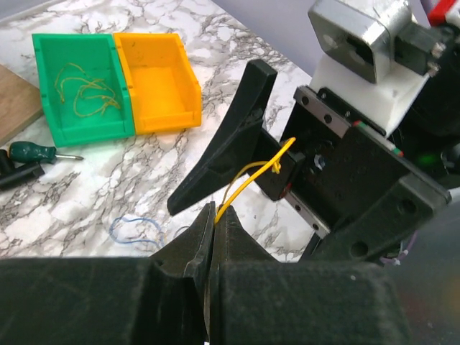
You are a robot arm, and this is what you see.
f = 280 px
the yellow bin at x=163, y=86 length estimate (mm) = 186
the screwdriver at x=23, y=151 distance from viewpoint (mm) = 409
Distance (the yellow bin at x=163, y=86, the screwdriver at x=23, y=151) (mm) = 272
